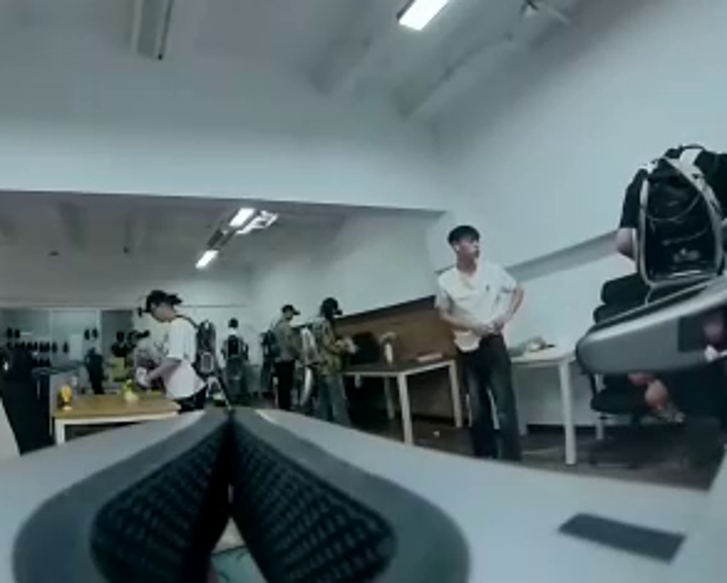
distance from camera to the spot at (291,291): 6.06 meters
distance from camera to the spot at (194,115): 2.39 meters
the spot at (363,269) camera distance: 5.37 meters
the spot at (214,291) depth from viewpoint: 5.49 meters
